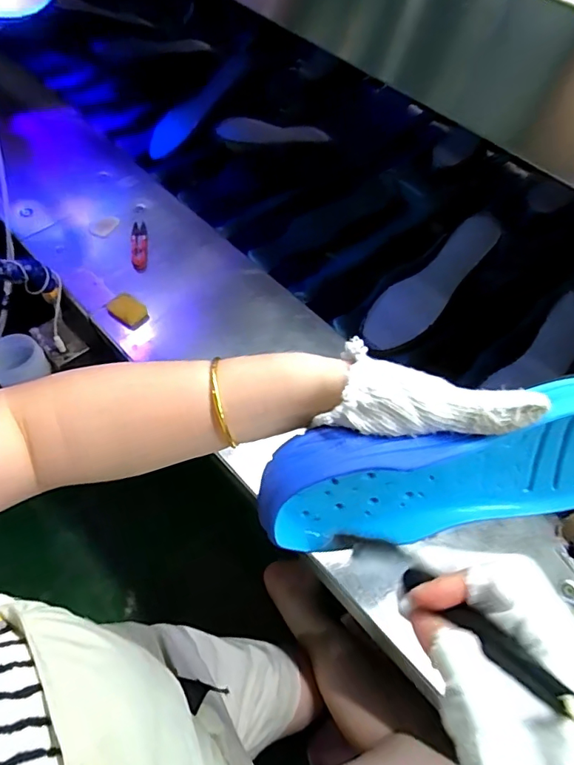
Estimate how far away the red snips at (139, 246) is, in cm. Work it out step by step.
Edges: (140, 221), (140, 272)
Physical span ≈ 7.7 cm
Apparent span = 272 − 221 = 51 px
Focal length ≈ 500 px
Distance from the camera = focal length × physical span / apparent span = 500 × 7.7 / 51 = 75.5 cm
